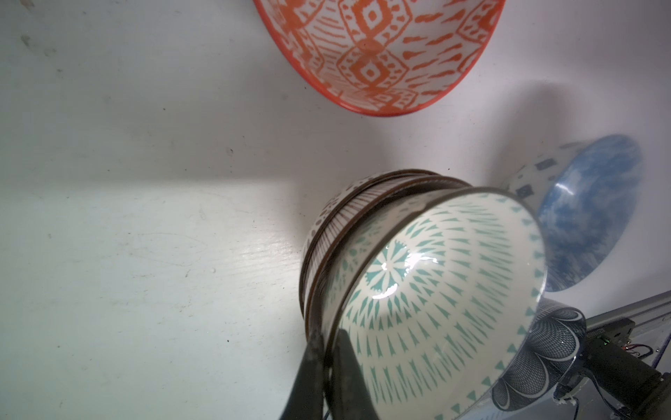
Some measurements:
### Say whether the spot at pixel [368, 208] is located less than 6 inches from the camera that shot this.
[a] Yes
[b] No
a

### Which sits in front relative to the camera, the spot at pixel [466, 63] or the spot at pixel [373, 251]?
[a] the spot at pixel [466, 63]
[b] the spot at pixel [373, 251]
b

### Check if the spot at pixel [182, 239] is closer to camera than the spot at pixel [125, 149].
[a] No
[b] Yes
a

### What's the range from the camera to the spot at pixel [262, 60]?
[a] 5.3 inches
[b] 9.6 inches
a

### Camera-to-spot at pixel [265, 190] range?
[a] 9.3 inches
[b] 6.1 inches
b

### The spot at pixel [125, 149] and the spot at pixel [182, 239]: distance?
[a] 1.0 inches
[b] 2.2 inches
b

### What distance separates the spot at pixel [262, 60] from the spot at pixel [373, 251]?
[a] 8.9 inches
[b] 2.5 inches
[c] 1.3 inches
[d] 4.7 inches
d

